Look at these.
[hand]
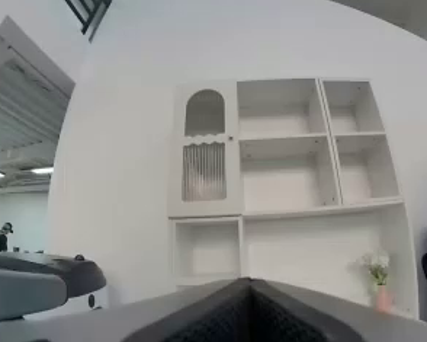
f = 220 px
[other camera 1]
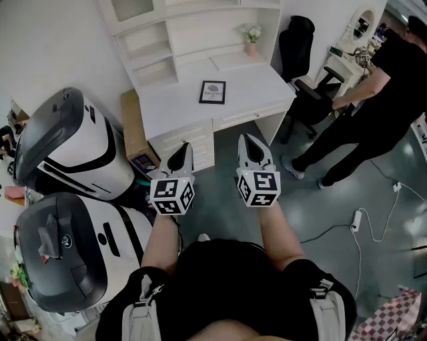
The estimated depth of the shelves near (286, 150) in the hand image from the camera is 103 centimetres.
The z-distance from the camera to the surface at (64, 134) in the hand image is 157 centimetres.
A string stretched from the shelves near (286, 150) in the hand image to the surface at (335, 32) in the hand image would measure 116 centimetres.
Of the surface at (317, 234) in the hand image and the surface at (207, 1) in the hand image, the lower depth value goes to the surface at (317, 234) in the hand image.
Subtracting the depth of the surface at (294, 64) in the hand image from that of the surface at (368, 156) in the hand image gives -35 centimetres.
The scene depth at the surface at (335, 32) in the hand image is 135 centimetres.
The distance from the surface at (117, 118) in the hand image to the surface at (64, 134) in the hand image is 49 centimetres.
